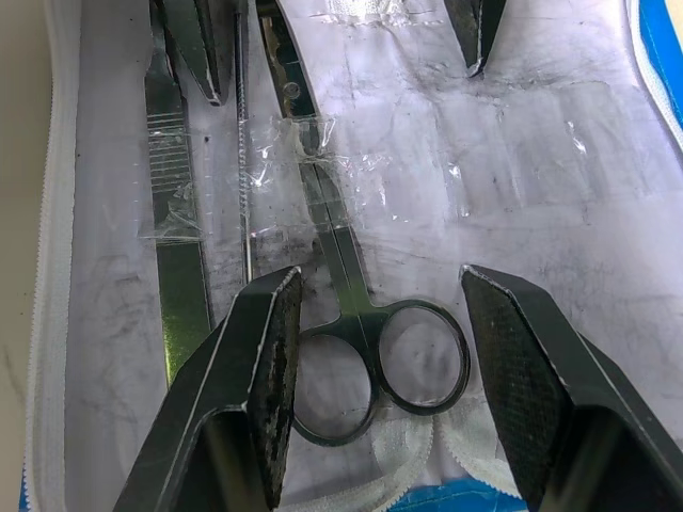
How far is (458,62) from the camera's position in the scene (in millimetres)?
121

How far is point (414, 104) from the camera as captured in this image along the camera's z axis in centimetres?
11.6

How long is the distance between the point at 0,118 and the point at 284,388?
0.356 feet

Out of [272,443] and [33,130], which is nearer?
[272,443]

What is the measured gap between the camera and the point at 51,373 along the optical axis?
3.66 inches

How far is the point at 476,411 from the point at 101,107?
0.122 m

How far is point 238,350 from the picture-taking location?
0.064 metres

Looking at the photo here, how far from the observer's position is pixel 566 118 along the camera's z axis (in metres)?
0.117

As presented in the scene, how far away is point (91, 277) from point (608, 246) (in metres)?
0.130

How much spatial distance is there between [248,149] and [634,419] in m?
0.097

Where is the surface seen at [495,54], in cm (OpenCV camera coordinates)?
(4.5, -5.8, 12.2)

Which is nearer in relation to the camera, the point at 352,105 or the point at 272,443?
the point at 272,443

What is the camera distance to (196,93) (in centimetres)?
11.3

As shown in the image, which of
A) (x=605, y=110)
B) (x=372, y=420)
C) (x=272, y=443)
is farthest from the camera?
(x=605, y=110)

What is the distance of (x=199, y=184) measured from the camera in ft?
0.349

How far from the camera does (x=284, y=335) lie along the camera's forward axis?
0.253ft

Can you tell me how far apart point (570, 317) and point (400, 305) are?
4.3 centimetres

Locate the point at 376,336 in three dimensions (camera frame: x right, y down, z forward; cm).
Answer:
(0.8, 2.0, 9.9)

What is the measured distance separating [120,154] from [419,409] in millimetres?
98

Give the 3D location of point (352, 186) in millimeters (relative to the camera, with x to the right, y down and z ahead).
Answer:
(3, -17, 109)

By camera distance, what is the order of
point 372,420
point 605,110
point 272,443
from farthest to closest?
1. point 605,110
2. point 372,420
3. point 272,443

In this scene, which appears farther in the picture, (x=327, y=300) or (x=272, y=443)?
(x=327, y=300)

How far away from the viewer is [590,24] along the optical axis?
12.5 centimetres
